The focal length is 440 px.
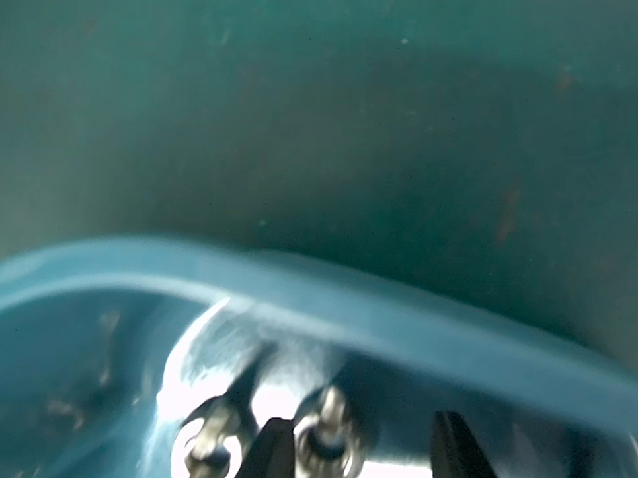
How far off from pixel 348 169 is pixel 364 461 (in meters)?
0.073

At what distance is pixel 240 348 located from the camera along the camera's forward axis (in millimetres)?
124

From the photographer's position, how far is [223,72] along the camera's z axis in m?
0.122

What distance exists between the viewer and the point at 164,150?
12.6 centimetres

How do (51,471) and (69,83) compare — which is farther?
(69,83)

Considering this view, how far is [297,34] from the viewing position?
119 millimetres

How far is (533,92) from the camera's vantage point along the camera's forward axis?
0.365ft

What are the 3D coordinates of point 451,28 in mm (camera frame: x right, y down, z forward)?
(35, -52, 113)

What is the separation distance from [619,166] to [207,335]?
0.115 m

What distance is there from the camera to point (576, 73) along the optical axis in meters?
0.109

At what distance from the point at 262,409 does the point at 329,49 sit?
3.67 inches

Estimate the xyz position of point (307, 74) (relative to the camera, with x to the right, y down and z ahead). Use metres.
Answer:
(-0.003, -0.042, 0.119)

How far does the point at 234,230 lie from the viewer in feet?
0.409

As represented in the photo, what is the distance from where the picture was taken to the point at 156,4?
0.404ft

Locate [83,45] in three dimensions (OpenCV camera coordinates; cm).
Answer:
(-6.8, -5.3, 12.7)

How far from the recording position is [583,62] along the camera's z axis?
10.9 centimetres

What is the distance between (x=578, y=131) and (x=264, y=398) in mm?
105

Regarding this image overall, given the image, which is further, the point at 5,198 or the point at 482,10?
the point at 5,198

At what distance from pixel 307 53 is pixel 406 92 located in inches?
1.14

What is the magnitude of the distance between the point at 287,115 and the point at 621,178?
88mm
